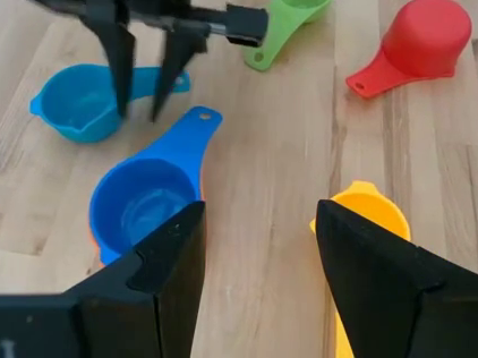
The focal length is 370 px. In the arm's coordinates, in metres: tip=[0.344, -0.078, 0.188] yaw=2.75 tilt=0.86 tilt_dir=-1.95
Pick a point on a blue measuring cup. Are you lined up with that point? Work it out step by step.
Blue measuring cup: pixel (148, 187)
Going straight down, the gripper lands at: (247, 308)
Gap right in the image ≈ -0.078 m
Gap up in the image ≈ 0.090 m
Image right, in the arm's axes = (cos(yaw), sin(yaw)) = (cos(2.75), sin(2.75)) = (-0.924, 0.382)
Image up, in the arm's axes = (-sin(yaw), cos(yaw)) = (-0.382, -0.924)
Move = gap right × image right + gap up × image up = -0.078 × (-0.924, 0.382) + 0.090 × (-0.382, -0.924) = (0.038, -0.113) m
Goal = tip + move = (0.344, -0.078) + (0.038, -0.113) = (0.382, -0.191) m
Length of the move = √(0.038² + (-0.113)²) = 0.119 m
Lined up (within 0.02 m)? 0.119 ≥ 0.02, so no
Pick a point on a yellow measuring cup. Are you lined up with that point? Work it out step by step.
Yellow measuring cup: pixel (363, 198)
Going straight down, the gripper lands at: (247, 308)
Gap right in the image ≈ 0.091 m
Gap up in the image ≈ 0.074 m
Image right, in the arm's axes = (cos(yaw), sin(yaw)) = (cos(2.75), sin(2.75)) = (-0.924, 0.382)
Image up, in the arm's axes = (-sin(yaw), cos(yaw)) = (-0.382, -0.924)
Move = gap right × image right + gap up × image up = 0.091 × (-0.924, 0.382) + 0.074 × (-0.382, -0.924) = (-0.112, -0.034) m
Goal = tip + move = (0.344, -0.078) + (-0.112, -0.034) = (0.232, -0.112) m
Length of the move = √((-0.112)² + (-0.034)²) = 0.117 m
Lined up (within 0.02 m)? 0.117 ≥ 0.02, so no
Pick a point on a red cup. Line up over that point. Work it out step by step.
Red cup: pixel (425, 40)
Going straight down, the gripper lands at: (247, 308)
Gap right in the image ≈ 0.172 m
Gap up in the image ≈ 0.225 m
Image right, in the arm's axes = (cos(yaw), sin(yaw)) = (cos(2.75), sin(2.75)) = (-0.924, 0.382)
Image up, in the arm's axes = (-sin(yaw), cos(yaw)) = (-0.382, -0.924)
Move = gap right × image right + gap up × image up = 0.172 × (-0.924, 0.382) + 0.225 × (-0.382, -0.924) = (-0.245, -0.142) m
Goal = tip + move = (0.344, -0.078) + (-0.245, -0.142) = (0.099, -0.220) m
Length of the move = √((-0.245)² + (-0.142)²) = 0.283 m
Lined up before the move (within 0.02 m)? 0.283 ≥ 0.02, so no
